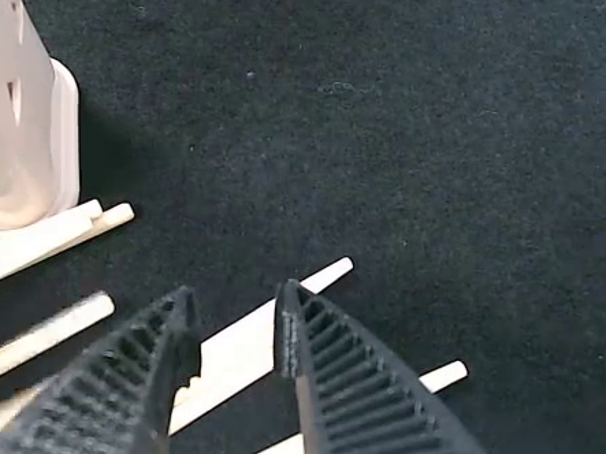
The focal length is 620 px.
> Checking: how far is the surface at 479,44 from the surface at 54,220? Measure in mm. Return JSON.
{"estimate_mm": 151}
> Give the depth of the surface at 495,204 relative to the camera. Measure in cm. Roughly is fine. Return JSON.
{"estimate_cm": 19}
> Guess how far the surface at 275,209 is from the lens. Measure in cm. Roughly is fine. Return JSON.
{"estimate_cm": 19}
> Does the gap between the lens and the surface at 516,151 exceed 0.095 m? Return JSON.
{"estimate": true}
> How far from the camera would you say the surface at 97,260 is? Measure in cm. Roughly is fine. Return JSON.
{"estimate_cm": 19}
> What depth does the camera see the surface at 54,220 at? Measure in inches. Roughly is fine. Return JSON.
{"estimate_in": 7}
